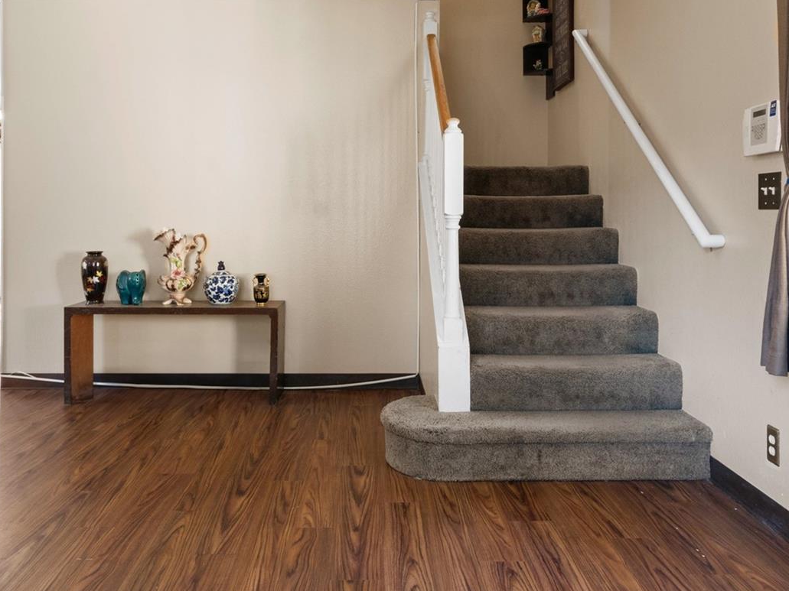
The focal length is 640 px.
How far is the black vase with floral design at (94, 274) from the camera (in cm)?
402.3
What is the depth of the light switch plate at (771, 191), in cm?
221.1
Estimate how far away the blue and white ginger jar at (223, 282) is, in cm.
403.1
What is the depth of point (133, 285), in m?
4.039
